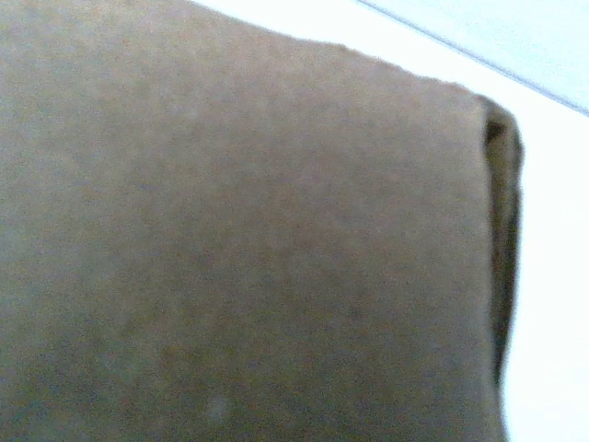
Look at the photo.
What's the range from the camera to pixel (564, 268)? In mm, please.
approx. 235 millimetres
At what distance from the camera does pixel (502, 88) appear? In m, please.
approx. 0.304 metres
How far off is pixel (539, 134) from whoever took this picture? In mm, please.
approx. 290 millimetres
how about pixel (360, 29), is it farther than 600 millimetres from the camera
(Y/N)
N
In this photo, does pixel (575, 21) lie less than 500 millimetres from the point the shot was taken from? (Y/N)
Y
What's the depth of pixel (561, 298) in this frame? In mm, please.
approx. 224 millimetres
